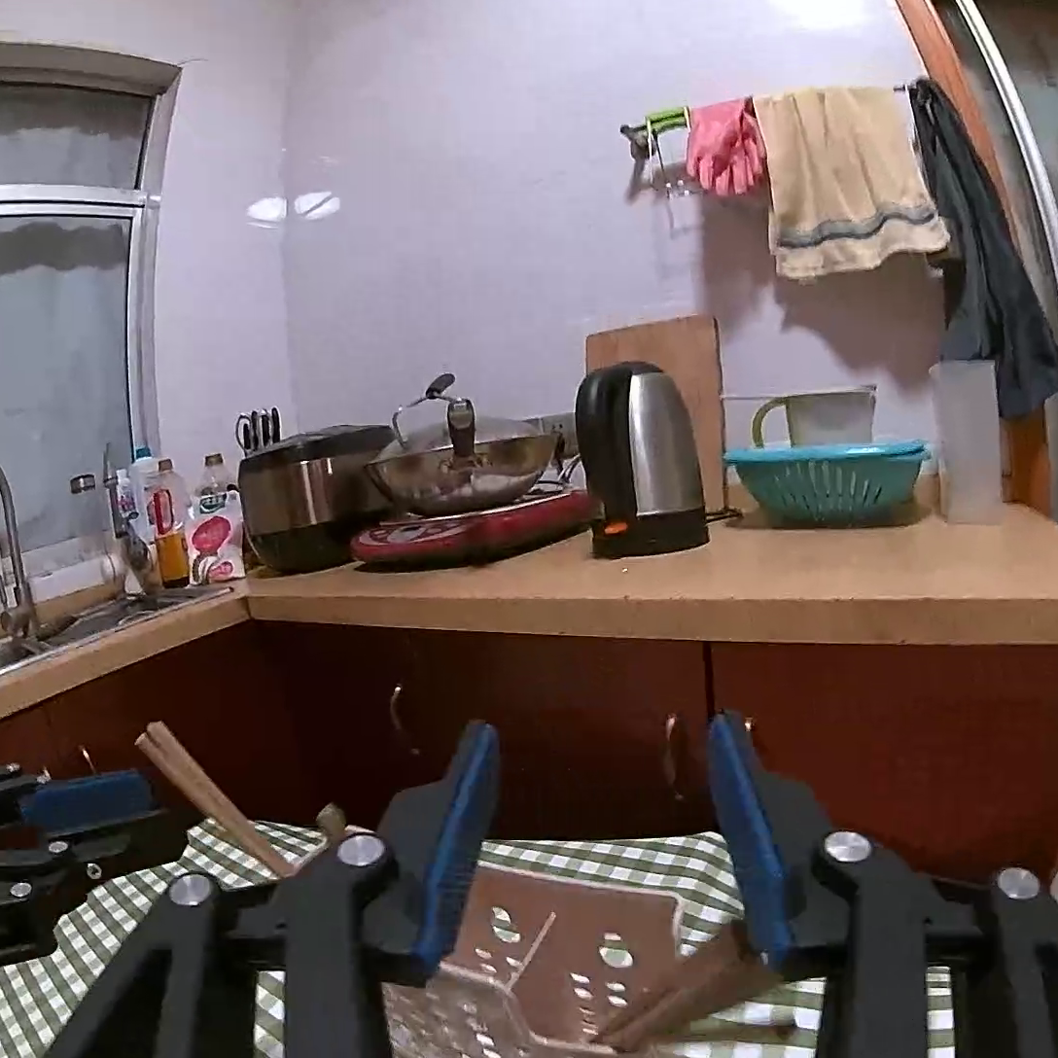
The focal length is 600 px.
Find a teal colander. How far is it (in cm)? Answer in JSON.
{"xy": [831, 485], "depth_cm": 70.0}
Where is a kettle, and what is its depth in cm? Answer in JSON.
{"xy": [632, 419], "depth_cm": 66.1}
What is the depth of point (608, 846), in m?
0.493
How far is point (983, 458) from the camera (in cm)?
64.0
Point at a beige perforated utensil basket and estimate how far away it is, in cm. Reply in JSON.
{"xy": [556, 954], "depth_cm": 24.5}
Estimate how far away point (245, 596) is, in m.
0.812
